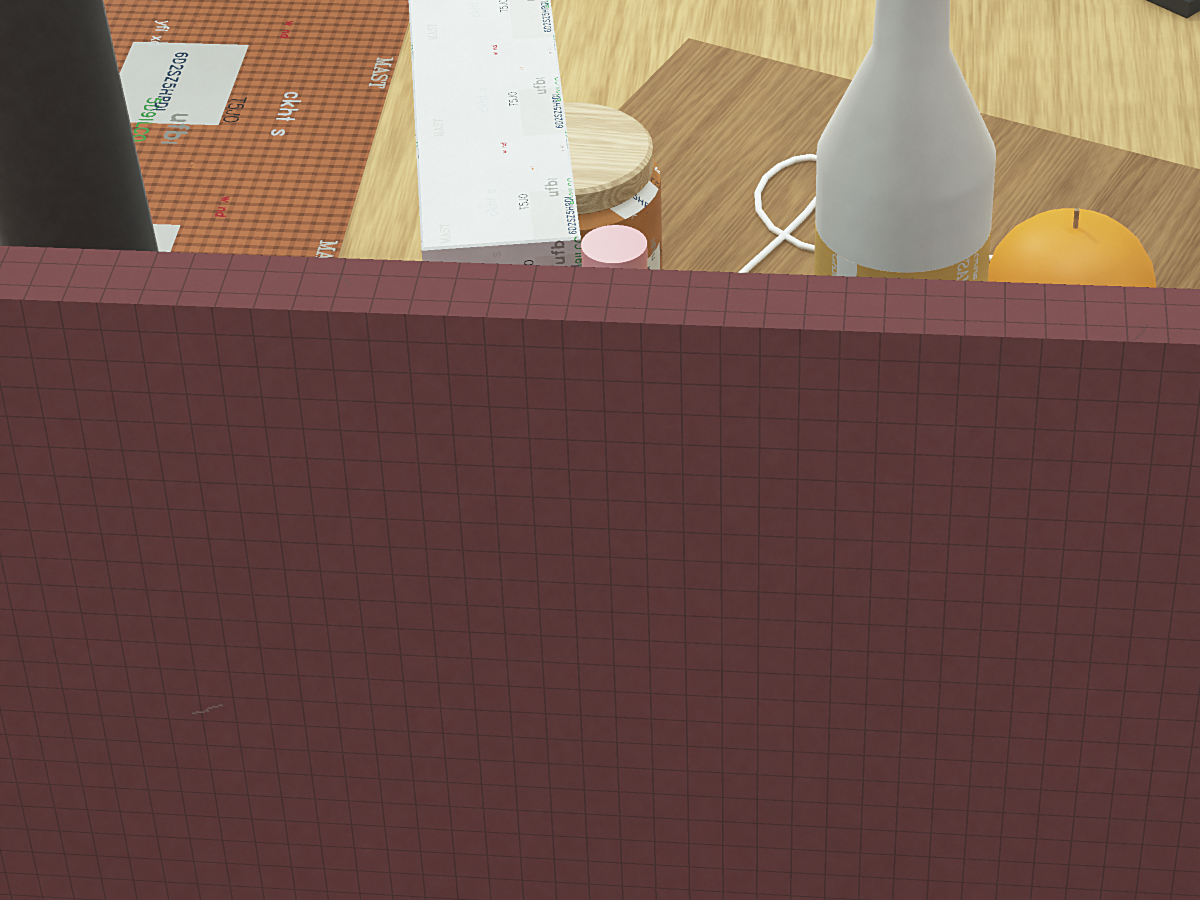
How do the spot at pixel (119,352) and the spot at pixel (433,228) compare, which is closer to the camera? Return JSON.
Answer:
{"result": "spot at pixel (119,352)"}
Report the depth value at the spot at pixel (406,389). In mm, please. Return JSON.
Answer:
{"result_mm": 640}
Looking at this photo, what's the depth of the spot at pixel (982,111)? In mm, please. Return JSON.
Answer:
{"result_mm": 1592}
